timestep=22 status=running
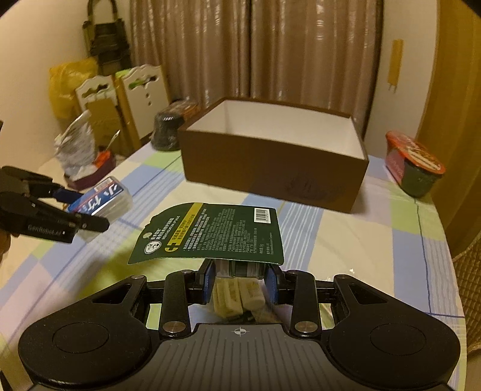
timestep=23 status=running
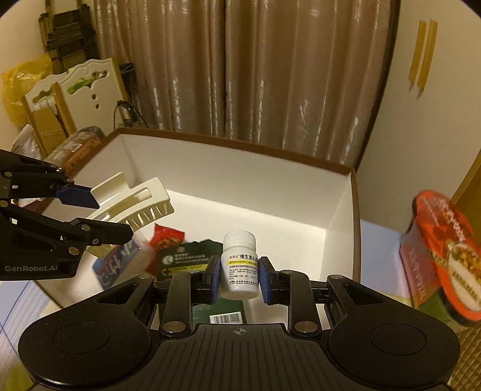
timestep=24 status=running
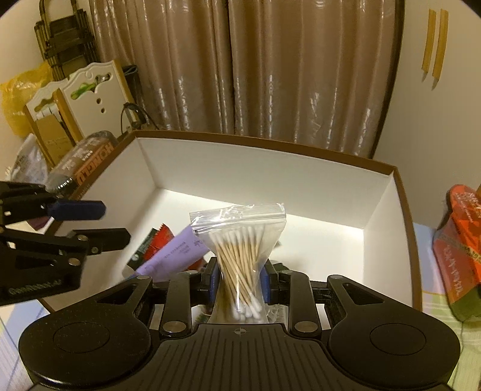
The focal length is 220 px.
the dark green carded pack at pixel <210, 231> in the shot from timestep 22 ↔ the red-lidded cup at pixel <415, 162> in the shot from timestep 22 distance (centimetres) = 45.3
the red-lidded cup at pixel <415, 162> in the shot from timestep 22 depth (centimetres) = 35.6
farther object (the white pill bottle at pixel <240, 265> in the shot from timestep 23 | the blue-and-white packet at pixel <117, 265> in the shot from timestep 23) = blue-and-white packet
